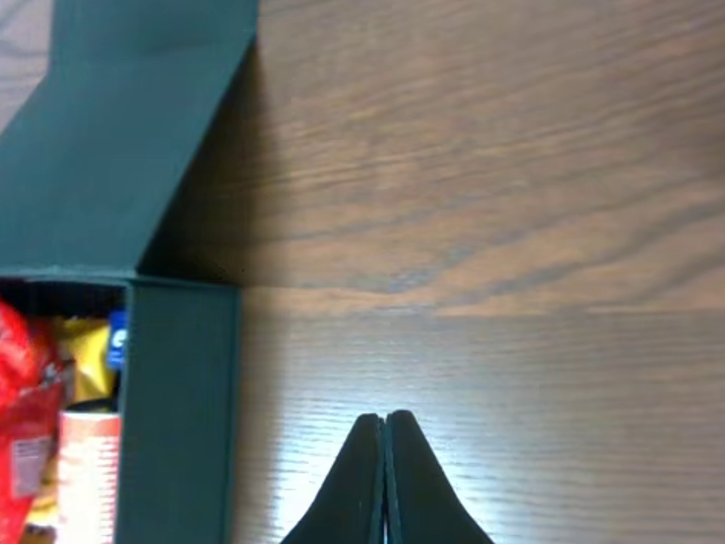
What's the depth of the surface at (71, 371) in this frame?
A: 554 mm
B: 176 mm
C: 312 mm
C: 312 mm
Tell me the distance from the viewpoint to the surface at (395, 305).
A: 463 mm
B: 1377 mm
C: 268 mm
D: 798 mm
C: 268 mm
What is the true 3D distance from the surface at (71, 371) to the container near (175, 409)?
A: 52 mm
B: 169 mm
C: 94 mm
C: 94 mm
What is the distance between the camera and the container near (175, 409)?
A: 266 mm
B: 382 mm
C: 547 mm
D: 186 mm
A: 266 mm
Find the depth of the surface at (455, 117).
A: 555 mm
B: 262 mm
B: 262 mm
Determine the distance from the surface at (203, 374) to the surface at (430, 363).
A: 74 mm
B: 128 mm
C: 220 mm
B: 128 mm
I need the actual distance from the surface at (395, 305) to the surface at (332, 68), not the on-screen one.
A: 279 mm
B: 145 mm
B: 145 mm
